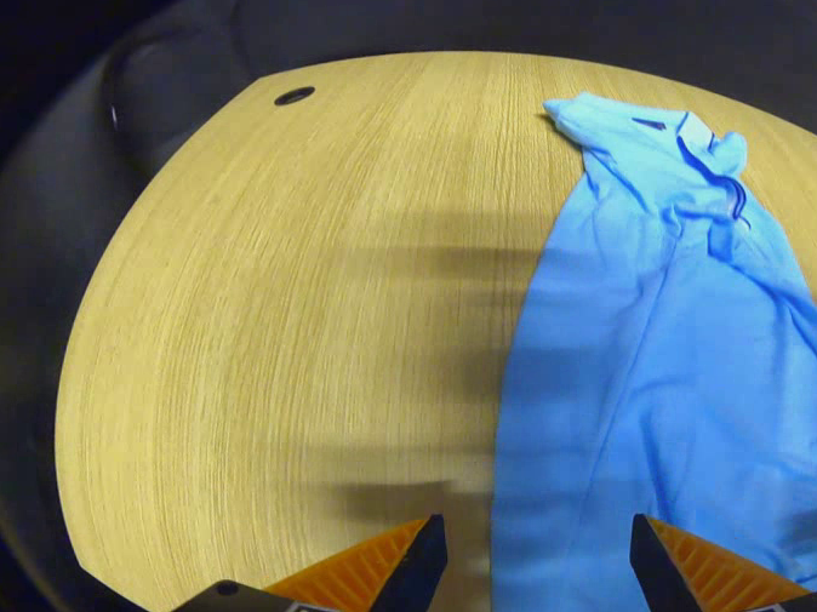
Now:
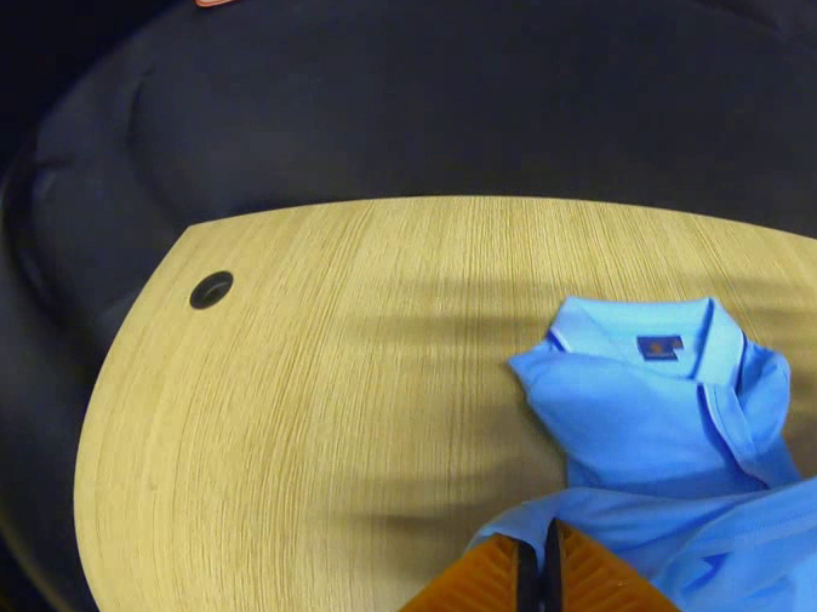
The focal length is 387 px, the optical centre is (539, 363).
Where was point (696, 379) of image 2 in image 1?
[676, 135]
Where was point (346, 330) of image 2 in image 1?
[417, 104]
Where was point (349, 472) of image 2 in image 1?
[415, 160]
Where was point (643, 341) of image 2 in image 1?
[636, 119]
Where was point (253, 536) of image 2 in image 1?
[314, 204]
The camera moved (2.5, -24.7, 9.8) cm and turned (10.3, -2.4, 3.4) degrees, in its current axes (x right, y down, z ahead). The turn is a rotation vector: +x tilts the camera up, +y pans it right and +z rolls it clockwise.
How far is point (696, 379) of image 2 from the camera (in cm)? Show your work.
Same point in image 1: (676, 135)
Lens distortion: too large to triangulate
Depth by eye ~ 30.6 cm
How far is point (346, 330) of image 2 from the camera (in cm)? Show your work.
Same point in image 1: (417, 104)
Lens distortion: too large to triangulate
Depth by eye ~ 32.3 cm
